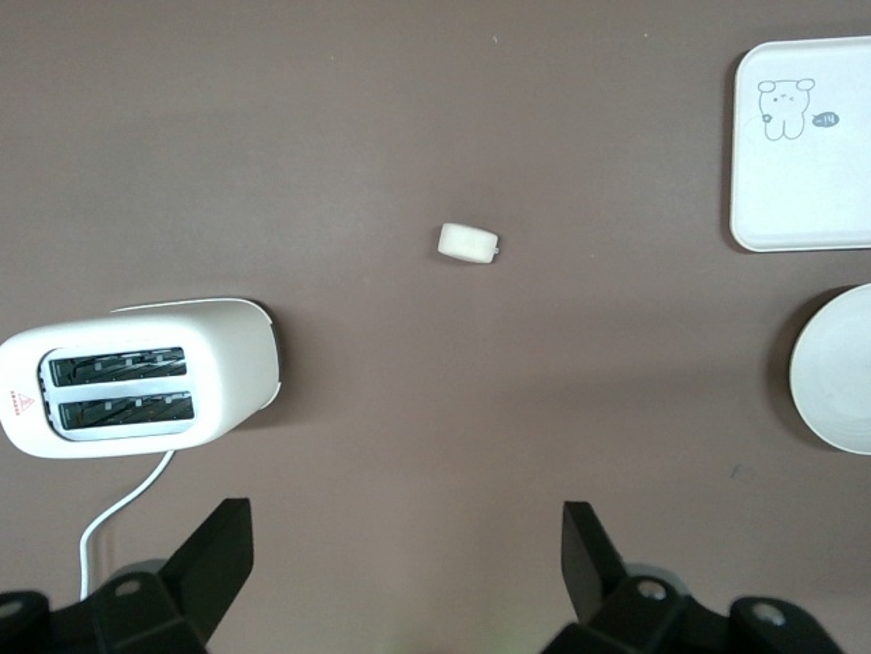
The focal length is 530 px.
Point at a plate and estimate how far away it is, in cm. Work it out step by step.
Pixel: (830, 368)
Endpoints: (830, 301), (830, 443)
Size in pixels = 443 - 301 = 142 px
Physical size: about 16.4 cm
Depth = focal length * physical size / size in pixels = 530 * 16.4 / 142 = 61.2 cm
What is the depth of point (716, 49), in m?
0.570
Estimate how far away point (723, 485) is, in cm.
63.7
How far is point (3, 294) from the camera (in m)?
0.636
